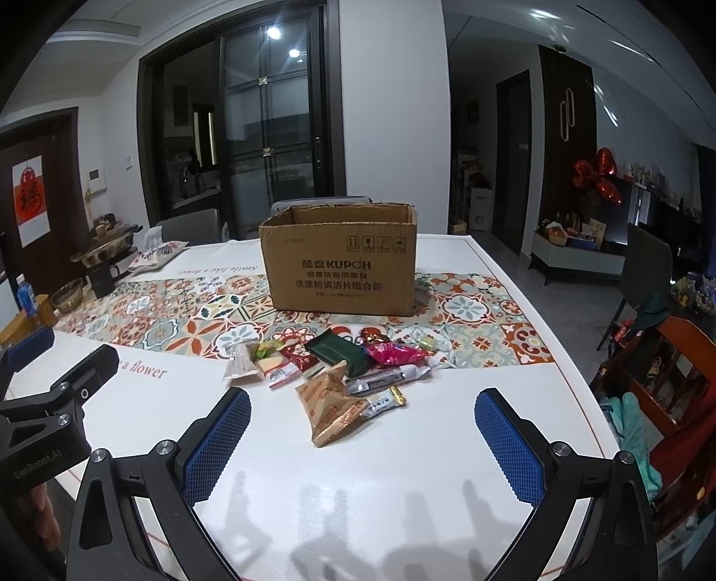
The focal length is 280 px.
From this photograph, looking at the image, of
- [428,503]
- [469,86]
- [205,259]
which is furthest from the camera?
[469,86]

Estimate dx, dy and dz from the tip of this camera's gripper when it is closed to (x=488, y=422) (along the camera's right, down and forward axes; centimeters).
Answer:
(4.8, 0.8, -3.6)

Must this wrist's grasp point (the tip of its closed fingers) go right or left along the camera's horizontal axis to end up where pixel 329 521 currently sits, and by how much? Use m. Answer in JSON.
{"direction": "left", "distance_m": 0.029}

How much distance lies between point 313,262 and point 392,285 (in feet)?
0.40

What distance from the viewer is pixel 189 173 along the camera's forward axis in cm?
255.5

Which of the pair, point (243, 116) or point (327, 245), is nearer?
point (327, 245)

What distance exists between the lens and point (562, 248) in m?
1.83

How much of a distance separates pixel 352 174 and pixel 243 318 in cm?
125.3

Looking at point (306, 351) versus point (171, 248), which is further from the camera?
point (171, 248)

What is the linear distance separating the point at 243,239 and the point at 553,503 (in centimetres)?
203.6

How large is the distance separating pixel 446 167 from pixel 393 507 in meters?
1.58

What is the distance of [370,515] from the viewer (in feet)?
0.61

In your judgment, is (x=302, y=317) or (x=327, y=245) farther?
(x=302, y=317)

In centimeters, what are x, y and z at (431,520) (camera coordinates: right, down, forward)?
(5.8, 17.9, 17.6)

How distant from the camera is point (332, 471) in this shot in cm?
22.2

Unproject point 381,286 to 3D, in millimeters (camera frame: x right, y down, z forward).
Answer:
(28, -32, 404)

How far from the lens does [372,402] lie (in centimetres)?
27.8

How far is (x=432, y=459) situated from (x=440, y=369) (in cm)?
12.4

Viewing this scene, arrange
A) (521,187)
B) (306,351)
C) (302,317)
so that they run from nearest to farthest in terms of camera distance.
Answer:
(306,351) → (302,317) → (521,187)

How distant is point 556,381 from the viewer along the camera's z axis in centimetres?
28.6

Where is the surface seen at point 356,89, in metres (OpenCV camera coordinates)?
(-0.029, -1.189, 1.150)

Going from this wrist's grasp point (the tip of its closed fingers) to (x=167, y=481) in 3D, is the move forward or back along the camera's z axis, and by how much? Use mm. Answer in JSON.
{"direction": "back", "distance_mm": 82}

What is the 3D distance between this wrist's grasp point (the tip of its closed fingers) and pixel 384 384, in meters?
0.18

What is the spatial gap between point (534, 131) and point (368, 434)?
2946 mm

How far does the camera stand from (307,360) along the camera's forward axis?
33.0cm

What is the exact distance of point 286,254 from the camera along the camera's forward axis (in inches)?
15.57

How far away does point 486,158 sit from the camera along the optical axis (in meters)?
3.11
